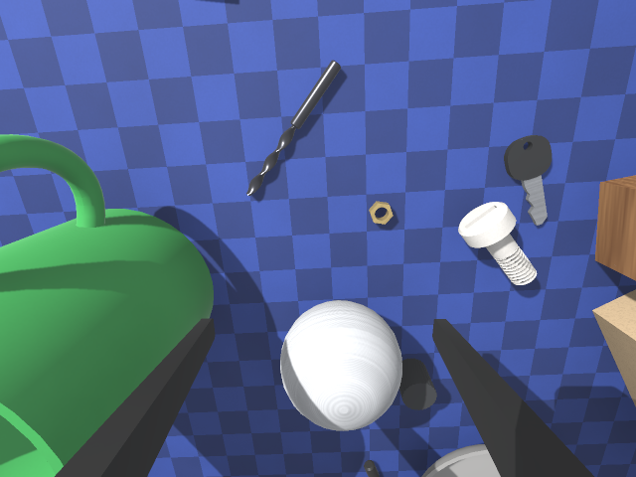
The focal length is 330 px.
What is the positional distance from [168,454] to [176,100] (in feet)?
0.71

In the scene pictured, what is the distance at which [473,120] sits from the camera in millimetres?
147

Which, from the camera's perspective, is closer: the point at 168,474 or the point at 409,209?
the point at 409,209

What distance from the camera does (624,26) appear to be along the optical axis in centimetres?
13.5

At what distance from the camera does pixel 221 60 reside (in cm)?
14.1

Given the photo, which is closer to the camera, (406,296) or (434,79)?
(434,79)

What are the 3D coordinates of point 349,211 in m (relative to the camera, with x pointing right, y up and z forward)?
(0.015, 0.013, 0.162)

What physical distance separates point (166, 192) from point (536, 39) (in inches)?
6.91

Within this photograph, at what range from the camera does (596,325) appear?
181 millimetres

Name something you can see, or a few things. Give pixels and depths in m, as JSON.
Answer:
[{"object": "ball", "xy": [341, 365], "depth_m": 0.129}, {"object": "nut", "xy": [383, 219], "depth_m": 0.159}, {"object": "mug", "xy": [84, 313], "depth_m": 0.097}, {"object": "bolt", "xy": [493, 233], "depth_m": 0.141}, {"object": "cap", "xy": [416, 386], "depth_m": 0.172}, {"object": "key", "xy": [530, 171], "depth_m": 0.151}]

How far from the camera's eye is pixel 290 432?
0.687 feet

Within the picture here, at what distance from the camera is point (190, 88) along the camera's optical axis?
145 mm

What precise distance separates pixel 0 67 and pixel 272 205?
0.427 ft

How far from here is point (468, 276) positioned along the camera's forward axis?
172 mm

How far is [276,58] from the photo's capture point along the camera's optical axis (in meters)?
0.14

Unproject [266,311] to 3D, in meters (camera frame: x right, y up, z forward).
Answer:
(-0.028, -0.040, 0.181)

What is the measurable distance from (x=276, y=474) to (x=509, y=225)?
0.21 m

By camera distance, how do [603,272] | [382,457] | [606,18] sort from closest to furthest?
[606,18] < [603,272] < [382,457]
